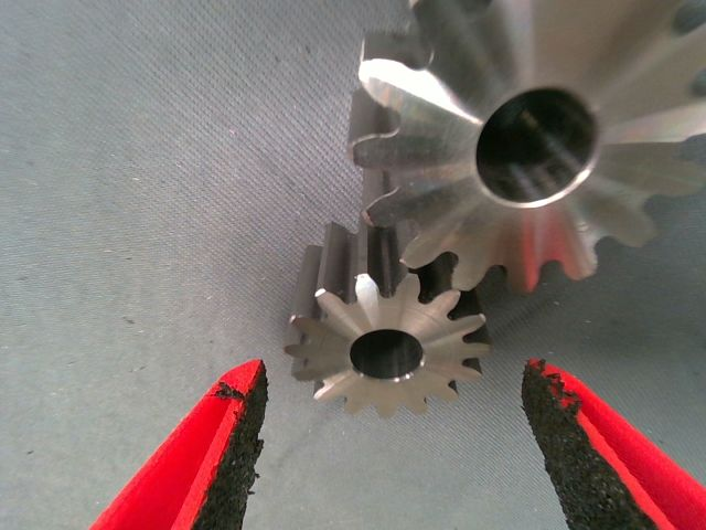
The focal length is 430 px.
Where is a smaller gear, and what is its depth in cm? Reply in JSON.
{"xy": [386, 339], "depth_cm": 9.3}
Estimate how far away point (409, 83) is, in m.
0.049
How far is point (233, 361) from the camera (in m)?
0.124
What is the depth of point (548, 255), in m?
0.063
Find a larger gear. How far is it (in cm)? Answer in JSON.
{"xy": [469, 131], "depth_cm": 5.2}
